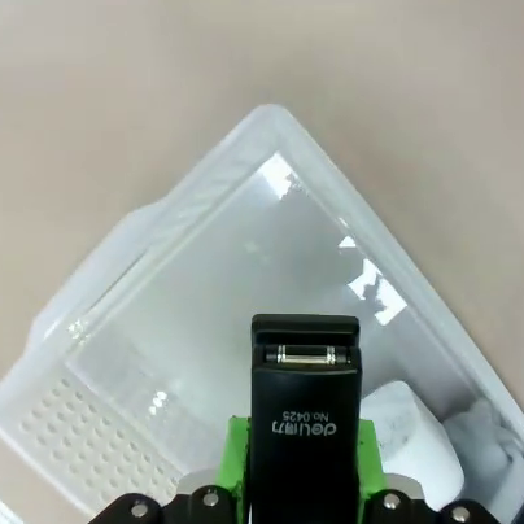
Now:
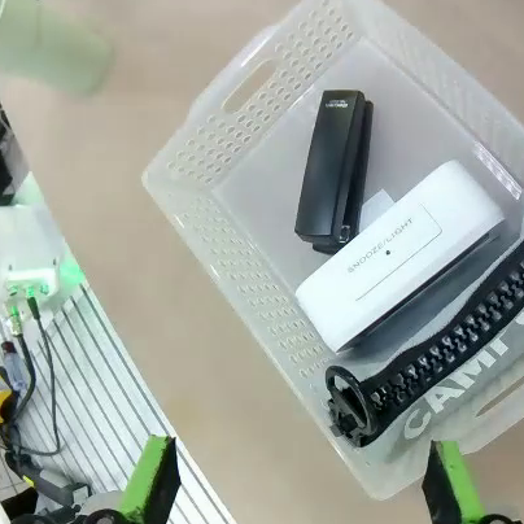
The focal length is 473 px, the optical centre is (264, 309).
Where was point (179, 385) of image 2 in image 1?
out of view
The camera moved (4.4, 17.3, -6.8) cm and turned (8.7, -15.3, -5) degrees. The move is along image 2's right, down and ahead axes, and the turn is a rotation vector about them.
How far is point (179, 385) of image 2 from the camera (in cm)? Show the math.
Same point in image 1: out of view, so can't triangulate
Depth ≈ 40.1 cm
